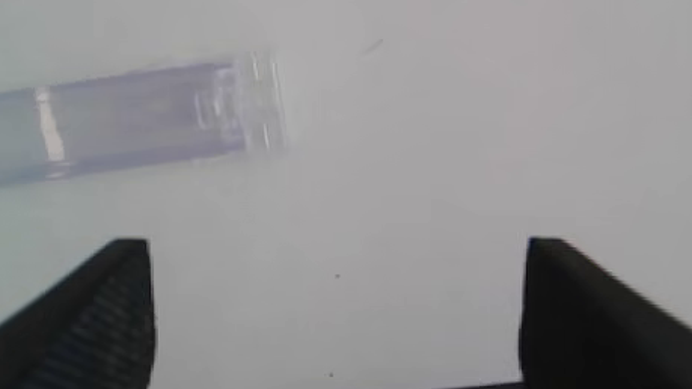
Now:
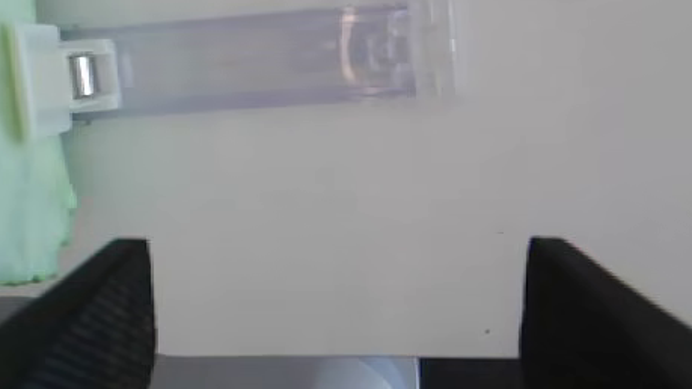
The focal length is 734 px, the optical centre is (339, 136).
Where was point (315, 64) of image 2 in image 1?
[144, 125]
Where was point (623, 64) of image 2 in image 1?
[436, 107]
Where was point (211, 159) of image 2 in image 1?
[44, 229]
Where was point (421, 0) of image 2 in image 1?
[243, 58]
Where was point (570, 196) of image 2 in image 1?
[400, 235]
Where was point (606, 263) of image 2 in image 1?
[439, 295]
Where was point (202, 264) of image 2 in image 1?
hidden
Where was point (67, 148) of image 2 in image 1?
out of view
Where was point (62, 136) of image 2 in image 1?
out of view
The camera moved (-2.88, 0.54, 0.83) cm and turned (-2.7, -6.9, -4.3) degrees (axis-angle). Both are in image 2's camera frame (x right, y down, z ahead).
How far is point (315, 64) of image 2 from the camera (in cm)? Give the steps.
Match in image 1: (144, 125)
Lens distortion: small
With the camera's turn undone = (144, 125) rotated by (2.7, 6.9, 4.3) degrees = (238, 80)
Shift in x = 238 − 315 = -77 px
Pixels from centre = 238 − 339 = -101 px
Depth = (focal length × move right − pixels from centre × move ahead) ÷ shift = (734 × (-2.88) − (-101) × 0.83) ÷ (-77) = (-2113.92 − (-83.83)) ÷ (-77) = -2030.09 ÷ (-77) = 26.4 cm
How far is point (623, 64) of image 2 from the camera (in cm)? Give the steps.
Match in image 1: (436, 107)
Lens distortion: small
With the camera's turn undone = (436, 107) rotated by (2.7, 6.9, 4.3) degrees = (531, 82)
Shift in x = 531 − 623 = -92 px
Pixels from centre = 531 − 339 = 192 px
Depth = (focal length × move right − pixels from centre × move ahead) ÷ shift = (734 × (-2.88) − 192 × 0.83) ÷ (-92) = (-2113.92 − 159.36) ÷ (-92) = -2273.28 ÷ (-92) = 24.7 cm
